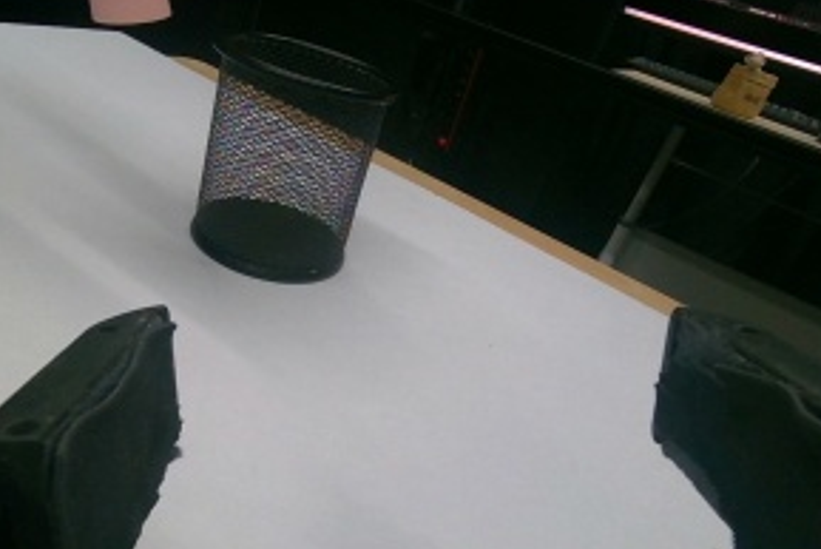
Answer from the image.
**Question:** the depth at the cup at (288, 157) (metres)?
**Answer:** 0.275 m.

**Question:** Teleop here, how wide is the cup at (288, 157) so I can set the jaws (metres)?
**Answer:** 0.075 m.

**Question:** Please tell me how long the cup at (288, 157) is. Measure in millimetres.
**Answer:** 125 mm.

